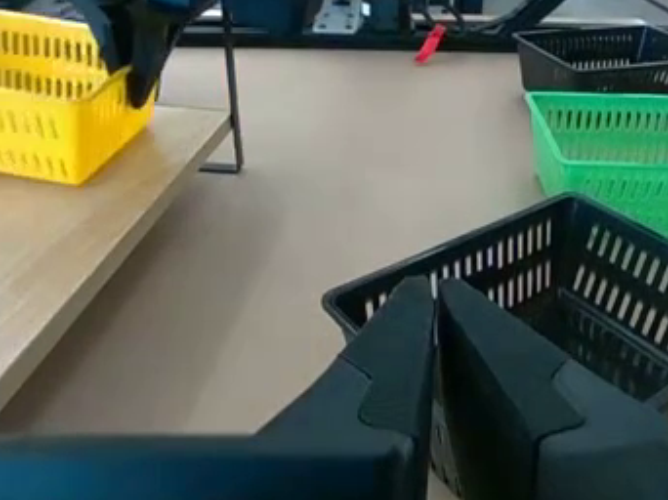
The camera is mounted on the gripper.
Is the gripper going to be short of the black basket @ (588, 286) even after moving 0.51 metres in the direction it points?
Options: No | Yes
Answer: No
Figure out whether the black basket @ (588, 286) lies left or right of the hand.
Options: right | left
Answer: right
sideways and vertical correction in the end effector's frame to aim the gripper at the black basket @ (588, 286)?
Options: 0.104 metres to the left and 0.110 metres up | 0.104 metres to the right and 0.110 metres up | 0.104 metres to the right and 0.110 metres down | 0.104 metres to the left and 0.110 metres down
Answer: 0.104 metres to the right and 0.110 metres down
